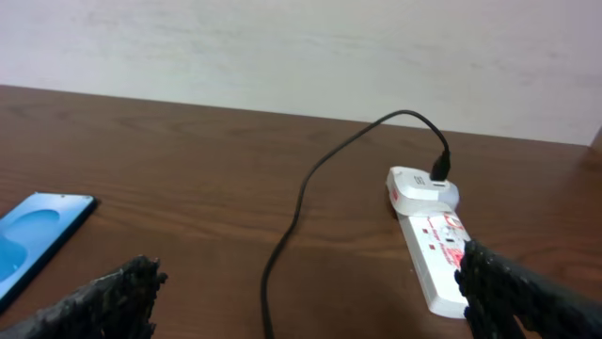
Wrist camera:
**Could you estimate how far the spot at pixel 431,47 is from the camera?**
Roughly 52.1 centimetres.

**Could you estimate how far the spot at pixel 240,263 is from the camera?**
Roughly 29.3 centimetres.

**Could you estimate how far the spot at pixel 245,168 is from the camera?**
Roughly 43.5 centimetres.

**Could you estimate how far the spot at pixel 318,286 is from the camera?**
Roughly 27.9 centimetres.

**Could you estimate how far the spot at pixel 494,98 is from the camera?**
Roughly 56.1 centimetres.

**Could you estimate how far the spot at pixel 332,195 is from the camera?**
Roughly 39.8 centimetres.

